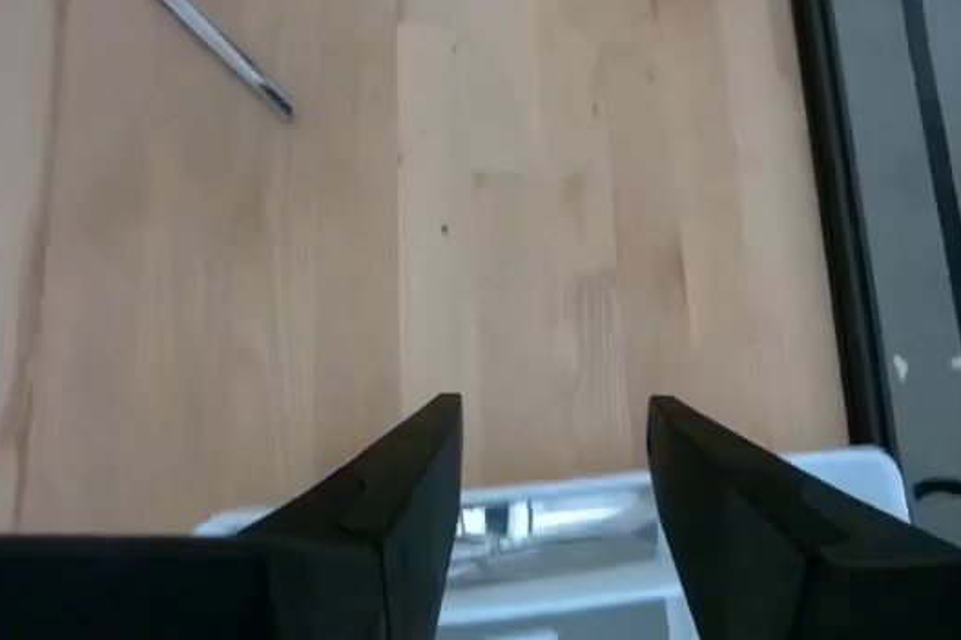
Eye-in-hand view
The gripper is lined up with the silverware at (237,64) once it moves 17.1 centimetres to the left and 7.3 centimetres up.
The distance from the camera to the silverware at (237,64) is 35.5 centimetres.
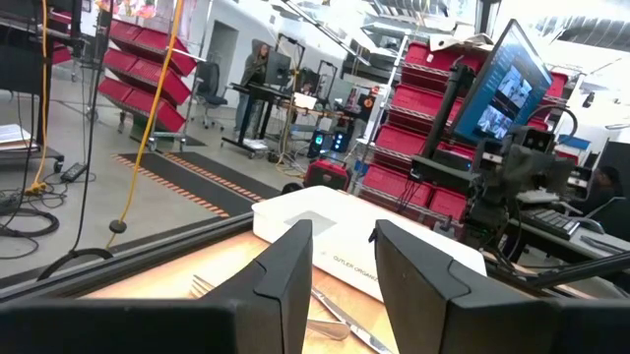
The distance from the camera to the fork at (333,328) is 36.9 centimetres.
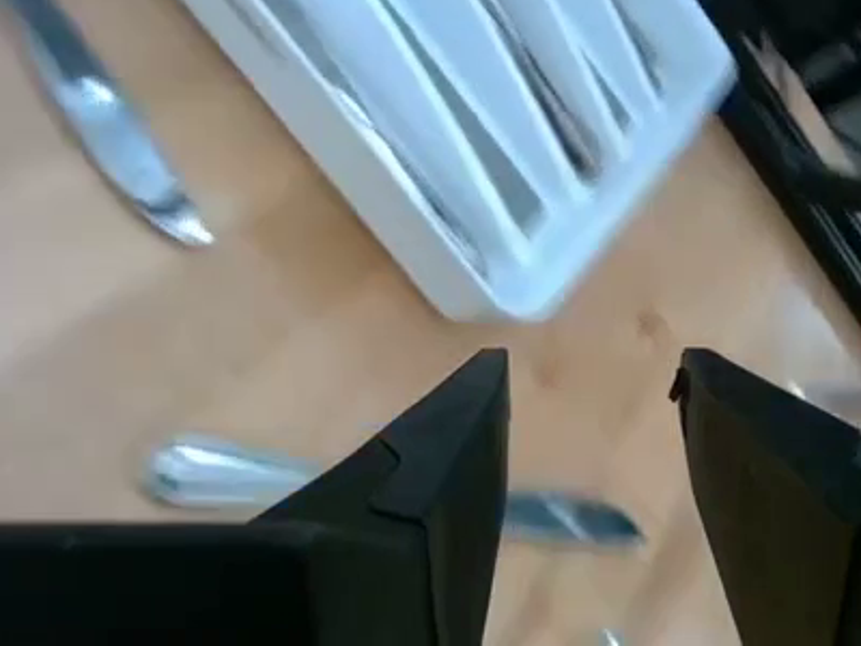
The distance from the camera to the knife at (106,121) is 23.6 centimetres.
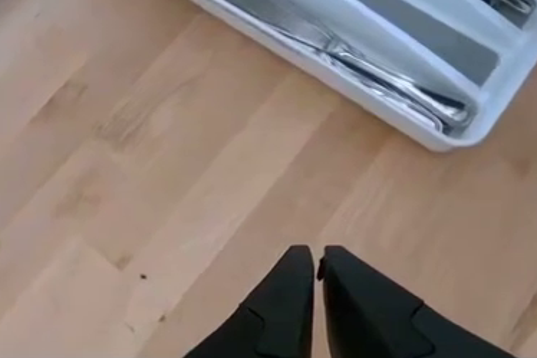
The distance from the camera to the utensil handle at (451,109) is 33.3 centimetres.
